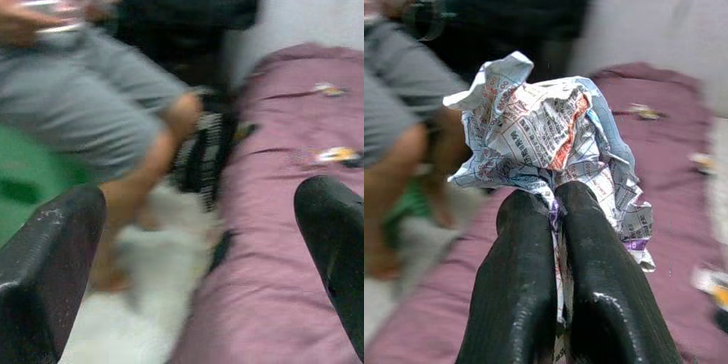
The z-distance from the camera to the crumpled newspaper wad seen at <546, 129> is 9.5 centimeters.
The estimated depth of the spot at <679, 135> from the camera is 100.6 centimeters.
Between the spot at <380, 272> and the spot at <548, 211>, the one that lies farther from the camera is the spot at <380, 272>.
The range from the camera to the spot at <595, 90> is 11.4 centimeters.
The spot at <683, 352> appears at a camera distance of 42.1 centimeters.
From the viewpoint of this photo, the spot at <672, 248> is 57.8 centimeters away.
